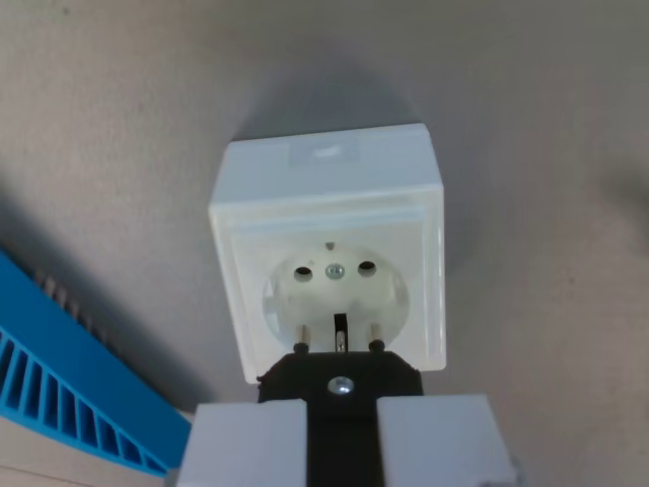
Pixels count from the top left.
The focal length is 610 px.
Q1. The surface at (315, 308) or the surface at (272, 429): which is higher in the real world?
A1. The surface at (272, 429).

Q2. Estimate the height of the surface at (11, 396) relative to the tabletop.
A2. 0.030 m.

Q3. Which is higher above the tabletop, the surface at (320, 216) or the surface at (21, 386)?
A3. The surface at (320, 216).

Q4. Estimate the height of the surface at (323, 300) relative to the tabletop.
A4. 0.034 m.

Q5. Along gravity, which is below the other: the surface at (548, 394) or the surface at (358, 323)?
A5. The surface at (548, 394).

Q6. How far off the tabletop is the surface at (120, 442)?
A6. 0.031 m.

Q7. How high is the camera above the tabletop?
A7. 0.189 m.

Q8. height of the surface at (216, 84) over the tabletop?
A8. 0.000 m.

